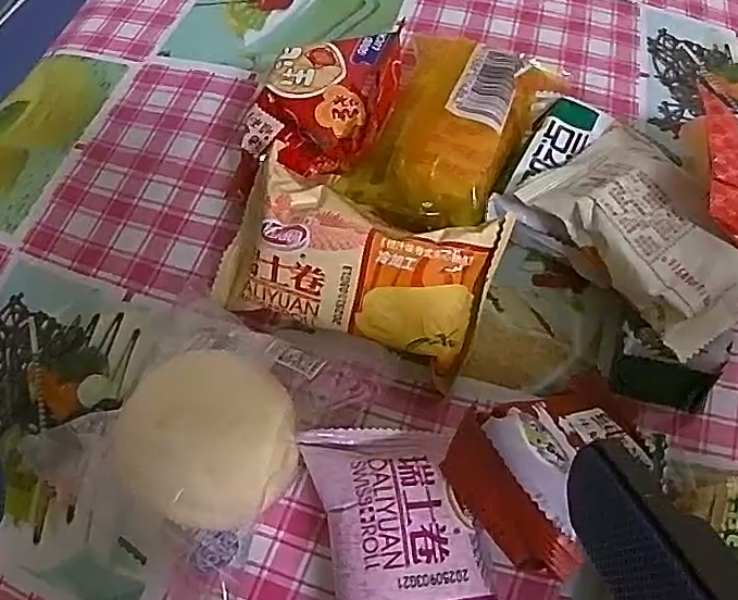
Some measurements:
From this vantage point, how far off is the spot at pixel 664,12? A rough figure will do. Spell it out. Thirteen inches.
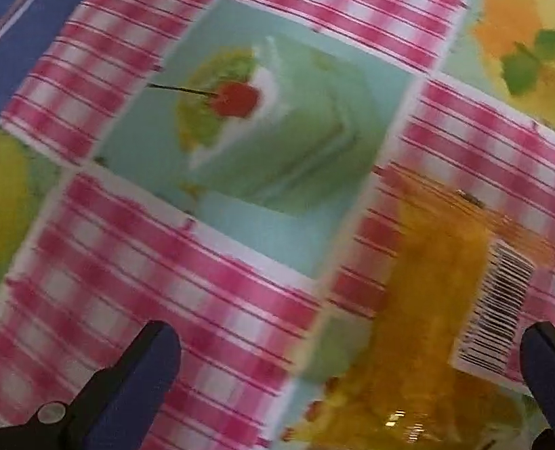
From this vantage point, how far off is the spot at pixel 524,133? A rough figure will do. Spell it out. Seven inches.
